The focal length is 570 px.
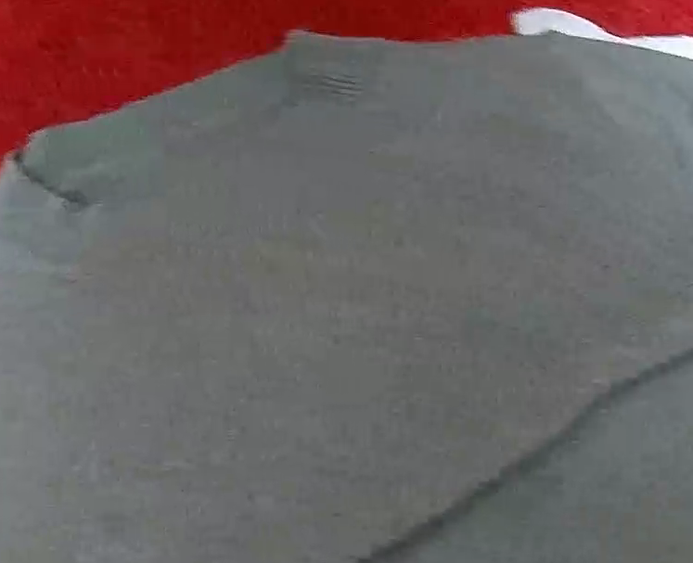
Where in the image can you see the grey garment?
(366,377)

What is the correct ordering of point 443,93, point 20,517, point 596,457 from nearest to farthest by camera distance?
point 596,457, point 20,517, point 443,93

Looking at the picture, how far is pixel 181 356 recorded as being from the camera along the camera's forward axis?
192 mm

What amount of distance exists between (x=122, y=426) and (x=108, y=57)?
0.17 m

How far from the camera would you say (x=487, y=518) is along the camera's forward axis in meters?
0.15

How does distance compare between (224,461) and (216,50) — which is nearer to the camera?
(224,461)

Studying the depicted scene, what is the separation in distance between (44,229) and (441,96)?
17.2 cm

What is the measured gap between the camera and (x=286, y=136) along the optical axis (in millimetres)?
225

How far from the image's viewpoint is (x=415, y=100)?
223 millimetres

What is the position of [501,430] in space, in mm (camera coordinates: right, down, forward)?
(45, 42, 157)

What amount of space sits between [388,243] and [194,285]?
0.07 meters

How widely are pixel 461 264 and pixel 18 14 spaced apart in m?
0.25

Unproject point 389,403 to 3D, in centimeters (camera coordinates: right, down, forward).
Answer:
(1.3, 3.6, 16.5)

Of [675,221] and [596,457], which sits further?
[675,221]

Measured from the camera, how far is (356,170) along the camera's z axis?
21.1 centimetres

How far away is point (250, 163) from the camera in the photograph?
22.2cm

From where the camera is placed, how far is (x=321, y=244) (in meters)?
0.20

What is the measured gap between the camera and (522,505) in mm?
146
